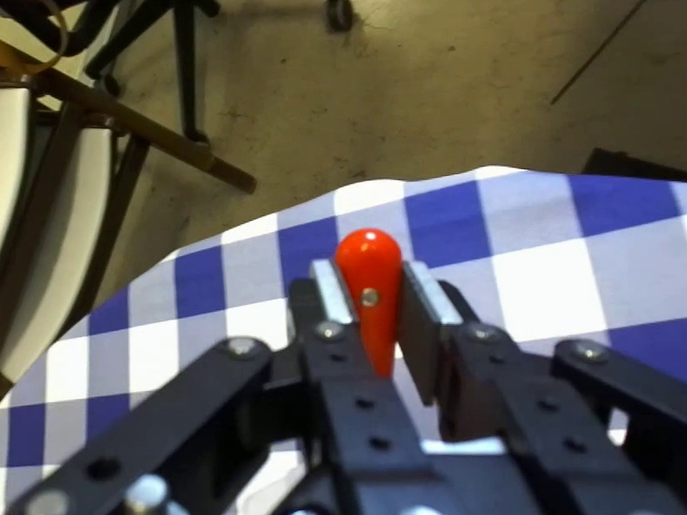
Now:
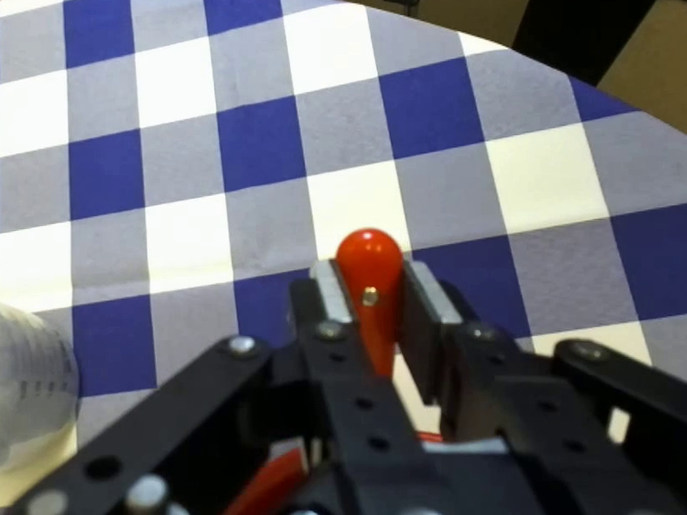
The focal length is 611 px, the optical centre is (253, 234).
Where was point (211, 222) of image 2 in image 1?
hidden
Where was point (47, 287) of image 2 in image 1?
hidden
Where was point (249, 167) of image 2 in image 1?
hidden
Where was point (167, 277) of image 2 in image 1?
hidden
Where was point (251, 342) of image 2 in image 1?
on the gripper
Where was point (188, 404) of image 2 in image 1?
on the gripper
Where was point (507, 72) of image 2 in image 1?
out of view
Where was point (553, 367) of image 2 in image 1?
on the gripper
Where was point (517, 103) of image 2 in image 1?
out of view
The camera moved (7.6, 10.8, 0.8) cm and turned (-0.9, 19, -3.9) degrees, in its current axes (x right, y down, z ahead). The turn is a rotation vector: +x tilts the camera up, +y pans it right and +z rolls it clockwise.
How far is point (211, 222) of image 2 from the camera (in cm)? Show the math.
Same point in image 1: hidden, so can't triangulate
Depth ≈ 29.7 cm
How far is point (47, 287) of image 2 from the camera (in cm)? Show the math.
Same point in image 1: hidden, so can't triangulate
Depth ≈ 30.8 cm
